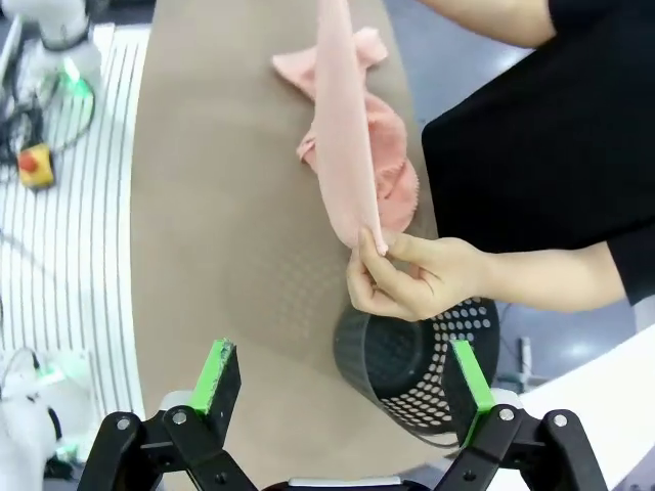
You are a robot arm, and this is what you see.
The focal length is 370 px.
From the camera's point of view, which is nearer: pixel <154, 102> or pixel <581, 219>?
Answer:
pixel <581, 219>
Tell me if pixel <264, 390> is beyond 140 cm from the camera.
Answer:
no
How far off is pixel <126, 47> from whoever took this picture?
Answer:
76.0 cm
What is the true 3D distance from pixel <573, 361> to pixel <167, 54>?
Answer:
275.7 cm
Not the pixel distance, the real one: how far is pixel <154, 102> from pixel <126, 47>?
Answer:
34.2 cm
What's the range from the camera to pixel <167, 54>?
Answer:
64.6 cm
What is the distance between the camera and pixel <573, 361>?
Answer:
209.5 cm
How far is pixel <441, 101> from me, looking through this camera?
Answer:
200.2 cm
